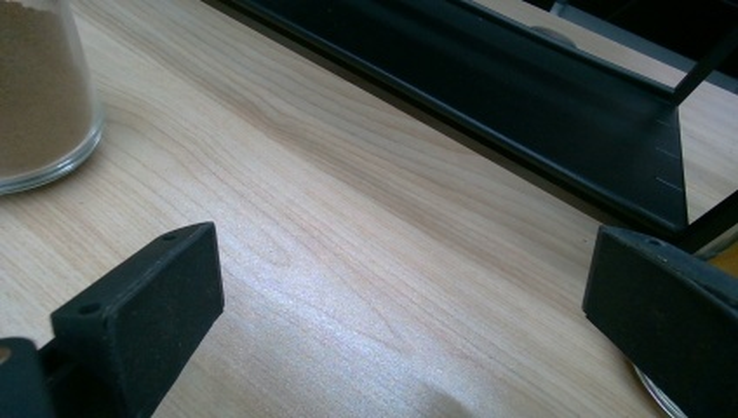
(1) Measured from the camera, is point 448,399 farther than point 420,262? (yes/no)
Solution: no
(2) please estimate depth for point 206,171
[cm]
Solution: 12.4
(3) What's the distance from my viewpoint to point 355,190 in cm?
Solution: 13.3
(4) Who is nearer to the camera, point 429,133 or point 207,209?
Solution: point 207,209
